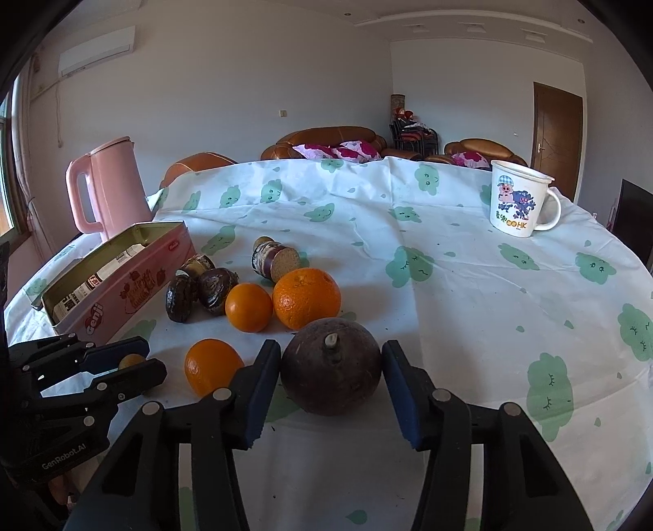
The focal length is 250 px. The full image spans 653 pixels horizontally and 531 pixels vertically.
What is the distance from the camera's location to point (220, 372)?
4.50 inches

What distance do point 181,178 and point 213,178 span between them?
0.098 meters

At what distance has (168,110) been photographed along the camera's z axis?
1581 millimetres

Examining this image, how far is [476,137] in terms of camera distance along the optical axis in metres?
3.070

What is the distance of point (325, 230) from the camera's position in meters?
0.305

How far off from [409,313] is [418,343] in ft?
0.091

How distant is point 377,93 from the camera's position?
3370mm

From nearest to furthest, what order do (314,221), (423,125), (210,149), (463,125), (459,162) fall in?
(314,221) < (210,149) < (459,162) < (463,125) < (423,125)

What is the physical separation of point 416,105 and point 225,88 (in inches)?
130.17

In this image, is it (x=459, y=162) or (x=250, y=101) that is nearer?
(x=250, y=101)

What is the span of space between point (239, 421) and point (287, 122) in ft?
10.632

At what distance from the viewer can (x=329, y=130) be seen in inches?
111.17

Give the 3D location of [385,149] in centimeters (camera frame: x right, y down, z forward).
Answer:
(82.9, -195.6, 329.7)

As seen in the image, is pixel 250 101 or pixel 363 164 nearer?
pixel 363 164

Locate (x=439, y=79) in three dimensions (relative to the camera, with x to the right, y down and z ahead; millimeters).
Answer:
(1870, -3449, 2915)

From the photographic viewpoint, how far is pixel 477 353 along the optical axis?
0.462ft

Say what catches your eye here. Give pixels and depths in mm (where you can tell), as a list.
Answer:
- pink kettle [108, 188]
- large dark purple round fruit [332, 372]: 99 mm
- white cartoon mug [520, 198]: 250 mm

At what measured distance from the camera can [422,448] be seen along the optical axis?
62mm
